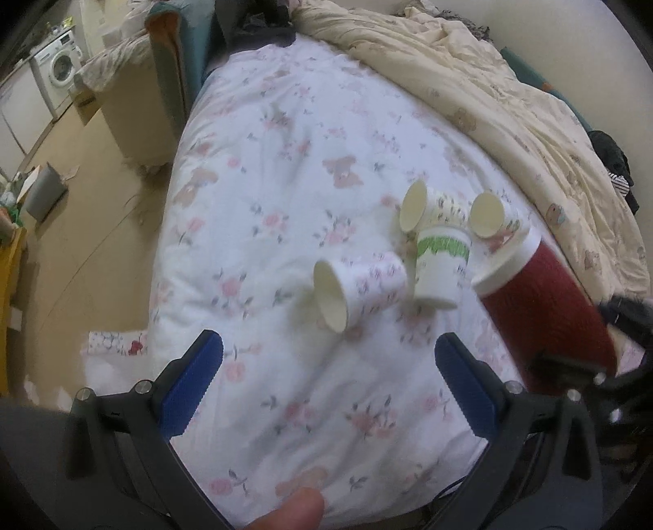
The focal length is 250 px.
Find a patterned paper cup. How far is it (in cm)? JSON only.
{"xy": [425, 208], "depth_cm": 26.3}
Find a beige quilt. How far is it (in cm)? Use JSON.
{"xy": [504, 129], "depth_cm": 39.6}
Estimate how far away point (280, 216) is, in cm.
28.1
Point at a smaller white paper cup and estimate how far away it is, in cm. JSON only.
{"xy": [352, 289], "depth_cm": 19.7}
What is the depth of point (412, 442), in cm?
19.6
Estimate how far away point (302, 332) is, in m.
0.231
